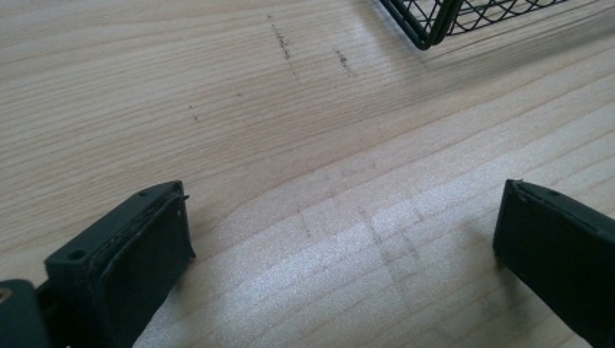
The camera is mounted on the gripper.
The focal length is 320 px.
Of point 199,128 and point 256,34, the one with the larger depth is point 256,34.
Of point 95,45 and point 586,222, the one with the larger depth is point 95,45.
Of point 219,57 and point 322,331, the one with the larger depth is point 219,57.
